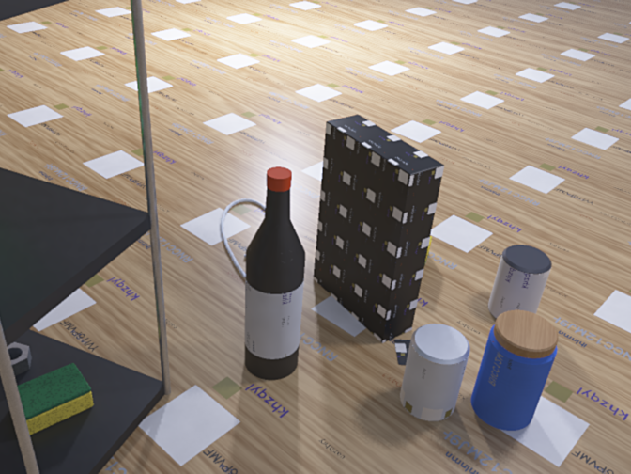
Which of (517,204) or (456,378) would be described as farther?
(517,204)

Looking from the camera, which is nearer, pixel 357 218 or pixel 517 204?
pixel 357 218

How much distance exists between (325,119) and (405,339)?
2.664 feet

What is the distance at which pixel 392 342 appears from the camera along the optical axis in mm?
979

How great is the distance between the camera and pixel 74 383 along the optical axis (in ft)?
2.640

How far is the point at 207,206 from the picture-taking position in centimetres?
126.7

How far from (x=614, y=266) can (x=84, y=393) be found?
0.923m

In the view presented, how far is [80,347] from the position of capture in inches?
36.43

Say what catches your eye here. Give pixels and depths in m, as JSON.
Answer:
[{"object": "sponge", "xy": [54, 397], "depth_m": 0.784}, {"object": "box", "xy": [375, 223], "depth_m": 0.909}, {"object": "bottle", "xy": [274, 286], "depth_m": 0.809}]

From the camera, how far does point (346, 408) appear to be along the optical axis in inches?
34.09

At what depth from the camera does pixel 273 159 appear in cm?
145.2

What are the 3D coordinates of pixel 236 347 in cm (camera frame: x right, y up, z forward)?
(-11.5, -16.0, 94.8)

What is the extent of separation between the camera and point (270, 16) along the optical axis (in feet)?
7.901

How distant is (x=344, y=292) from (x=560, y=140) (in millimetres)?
900

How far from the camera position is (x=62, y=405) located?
784mm

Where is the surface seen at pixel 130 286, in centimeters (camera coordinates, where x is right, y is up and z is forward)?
(-29.5, -7.9, 104.7)

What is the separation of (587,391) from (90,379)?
680 mm

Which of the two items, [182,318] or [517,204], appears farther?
[517,204]
